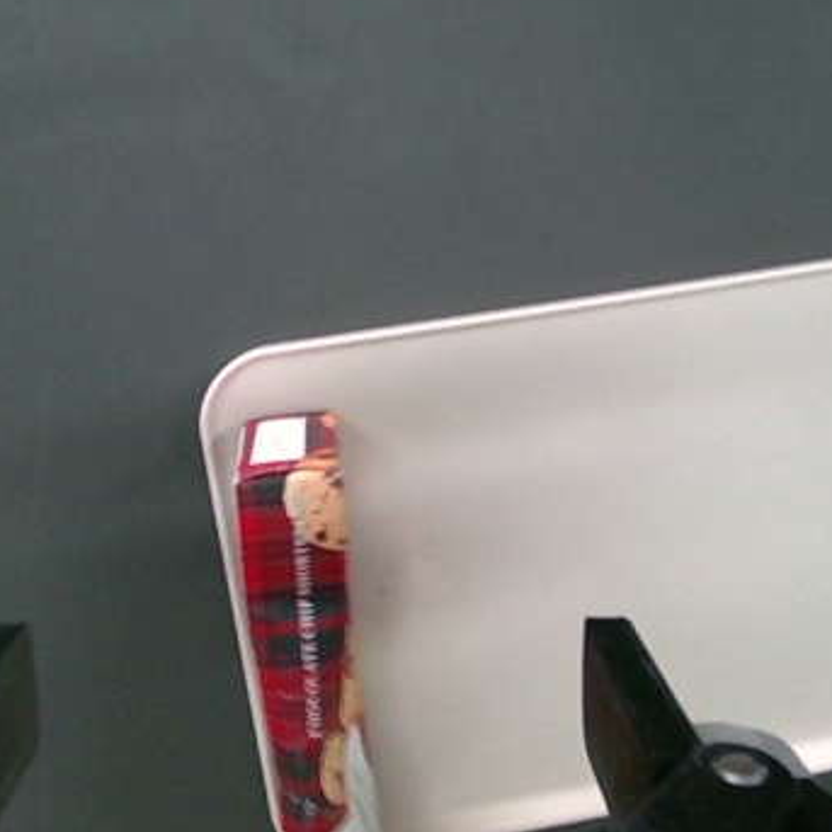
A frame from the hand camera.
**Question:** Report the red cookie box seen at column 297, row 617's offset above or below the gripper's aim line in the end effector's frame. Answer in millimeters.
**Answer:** Down 86 millimeters

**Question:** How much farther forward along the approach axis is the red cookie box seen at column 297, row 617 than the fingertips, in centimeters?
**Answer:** Approximately 17.2 centimeters

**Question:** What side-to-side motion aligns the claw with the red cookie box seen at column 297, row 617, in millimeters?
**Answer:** Left 14 millimeters

